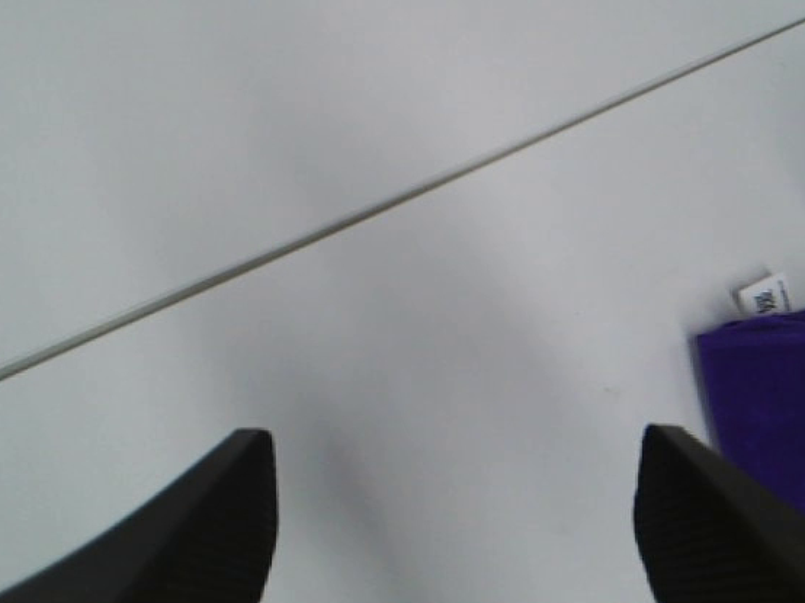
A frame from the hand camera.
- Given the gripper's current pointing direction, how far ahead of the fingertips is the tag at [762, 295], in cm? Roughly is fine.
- 23 centimeters
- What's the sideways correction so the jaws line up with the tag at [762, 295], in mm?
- right: 158 millimeters
